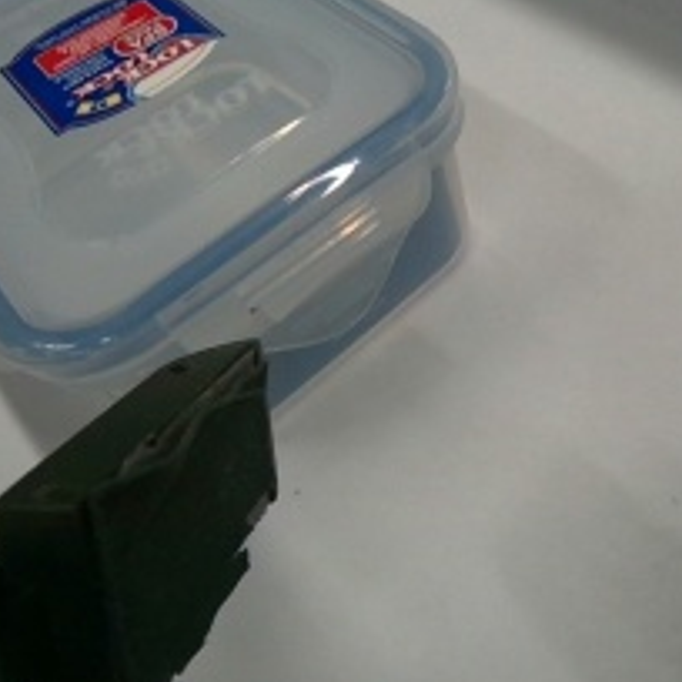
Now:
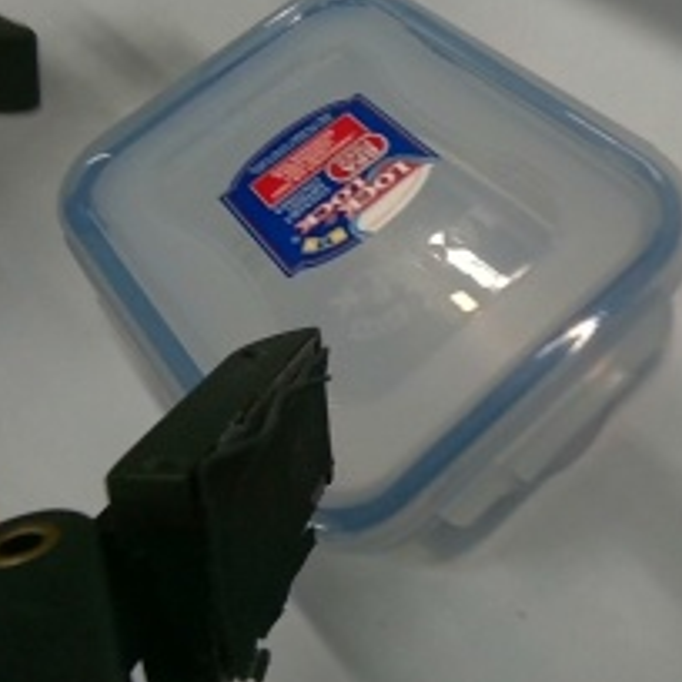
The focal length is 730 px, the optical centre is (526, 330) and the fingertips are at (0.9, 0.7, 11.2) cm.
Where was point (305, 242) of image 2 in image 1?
[80, 105]
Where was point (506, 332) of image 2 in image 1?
[264, 178]
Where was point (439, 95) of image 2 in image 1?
out of view
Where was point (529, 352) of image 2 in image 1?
[283, 193]
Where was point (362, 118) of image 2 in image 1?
[157, 4]
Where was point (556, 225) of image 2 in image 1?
[326, 89]
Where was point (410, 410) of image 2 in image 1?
[157, 246]
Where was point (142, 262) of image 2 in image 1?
out of view
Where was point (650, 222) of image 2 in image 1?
[414, 86]
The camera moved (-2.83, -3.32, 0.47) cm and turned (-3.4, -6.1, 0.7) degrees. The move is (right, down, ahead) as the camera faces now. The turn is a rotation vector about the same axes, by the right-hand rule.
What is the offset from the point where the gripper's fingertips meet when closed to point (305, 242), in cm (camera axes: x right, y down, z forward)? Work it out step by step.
Match in image 1: (80, 105)
Lens distortion: small
Without the rotation = (80, 105) rotated by (3.4, 6.1, -0.7) degrees = (170, 76)
Parallax in y = 76 - 242 = -166 px
Pixels from centre = 76 - 330 = -254 px
Depth = (focal length · move down - pixels from centre · move ahead) / parallax = (730 · (-3.32) - (-254) · 0.47) / (-166) = (-2423.6 - (-119.38)) / (-166) = -2304.22 / (-166) = 13.9 cm
Right of the camera = (x - centre x) · depth / focal length = (305 - 526) · 13.9 / 730 = -4.2 cm
Down from the camera = (y - centre y) · depth / focal length = (242 - 330) · 13.9 / 730 = -1.7 cm
From the fingertips = (right, down, depth) - fingertips = (-4.2, -1.7, 13.9) - (0.9, 0.7, 11.2) = (-5.1, -2.4, 2.7) cm
If I closed now, would that point be between the fingertips? no
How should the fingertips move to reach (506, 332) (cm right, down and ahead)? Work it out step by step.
Match in image 1: (264, 178)
Lens distortion: small
Without the rotation = (264, 178) rotated by (3.4, 6.1, -0.7) degrees = (344, 140)
Parallax in y = 140 - 332 = -192 px
Pixels from centre = 140 - 330 = -190 px
Depth = (focal length · move down - pixels from centre · move ahead) / parallax = (730 · (-3.32) - (-190) · 0.47) / (-192) = (-2423.6 - (-89.3)) / (-192) = -2334.3 / (-192) = 12.2 cm
Right of the camera = (x - centre x) · depth / focal length = (506 - 526) · 12.2 / 730 = -0.3 cm
Down from the camera = (y - centre y) · depth / focal length = (332 - 330) · 12.2 / 730 = 0.0 cm
From the fingertips = (right, down, depth) - fingertips = (-0.3, 0.0, 12.2) - (0.9, 0.7, 11.2) = (-1.2, -0.7, 1.0) cm
If I closed now, would that point be between the fingertips? maybe
